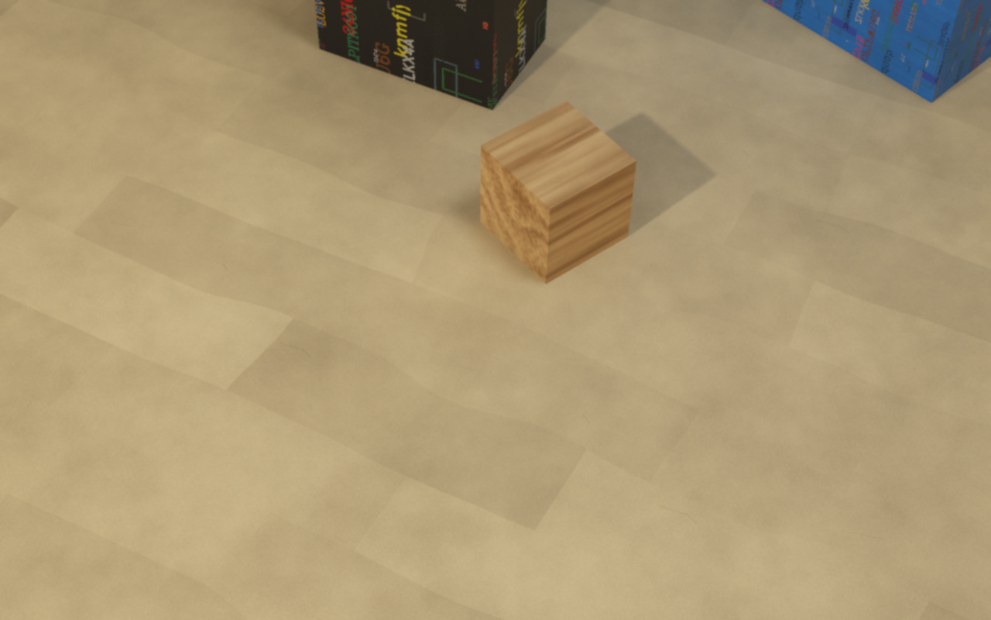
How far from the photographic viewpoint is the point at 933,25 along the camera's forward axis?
826mm

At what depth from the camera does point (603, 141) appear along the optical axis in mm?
762

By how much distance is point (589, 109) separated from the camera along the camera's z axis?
2.788 feet

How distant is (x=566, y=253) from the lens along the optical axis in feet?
2.515

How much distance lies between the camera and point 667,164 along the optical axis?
82.5 centimetres

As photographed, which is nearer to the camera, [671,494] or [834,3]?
[671,494]

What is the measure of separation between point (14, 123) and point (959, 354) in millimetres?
473

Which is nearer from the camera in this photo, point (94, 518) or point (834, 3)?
point (94, 518)

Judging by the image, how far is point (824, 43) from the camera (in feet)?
2.906

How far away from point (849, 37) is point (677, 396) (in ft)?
0.831

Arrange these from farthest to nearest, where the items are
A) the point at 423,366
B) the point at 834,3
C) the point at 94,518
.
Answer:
the point at 834,3, the point at 423,366, the point at 94,518

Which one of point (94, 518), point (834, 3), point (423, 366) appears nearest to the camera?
point (94, 518)

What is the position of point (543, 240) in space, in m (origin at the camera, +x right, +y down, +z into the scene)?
(0.022, -0.031, 0.753)

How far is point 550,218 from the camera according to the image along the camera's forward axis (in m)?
0.739

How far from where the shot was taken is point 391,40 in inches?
33.30

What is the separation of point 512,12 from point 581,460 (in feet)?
0.795

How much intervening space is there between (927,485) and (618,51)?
0.299m

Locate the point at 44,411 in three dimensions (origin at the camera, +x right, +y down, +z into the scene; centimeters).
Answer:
(-19.5, 4.4, 72.0)

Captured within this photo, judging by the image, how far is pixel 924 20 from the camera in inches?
32.62

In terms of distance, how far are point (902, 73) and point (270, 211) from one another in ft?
1.090

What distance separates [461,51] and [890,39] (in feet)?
0.726

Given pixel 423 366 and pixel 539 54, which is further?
pixel 539 54

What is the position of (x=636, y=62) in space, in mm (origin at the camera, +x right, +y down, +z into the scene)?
(74, -130, 874)
